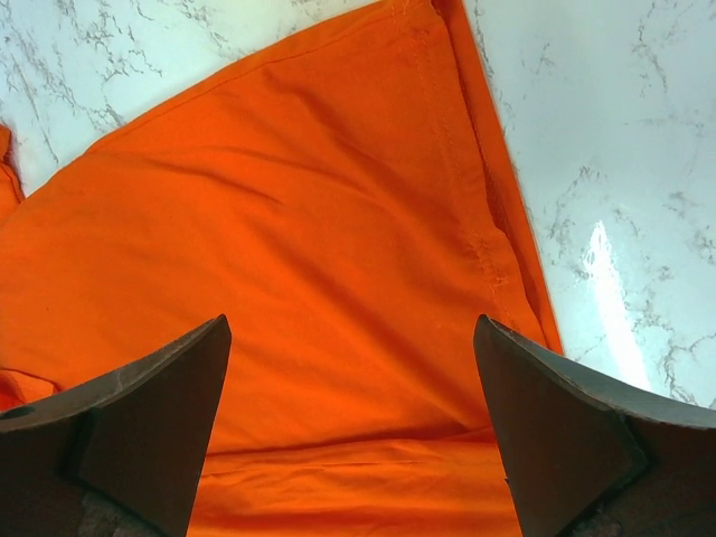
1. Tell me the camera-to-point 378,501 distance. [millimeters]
276 mm
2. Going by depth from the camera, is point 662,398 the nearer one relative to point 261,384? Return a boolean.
true
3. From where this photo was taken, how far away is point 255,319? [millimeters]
293 mm
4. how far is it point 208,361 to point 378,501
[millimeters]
198 mm
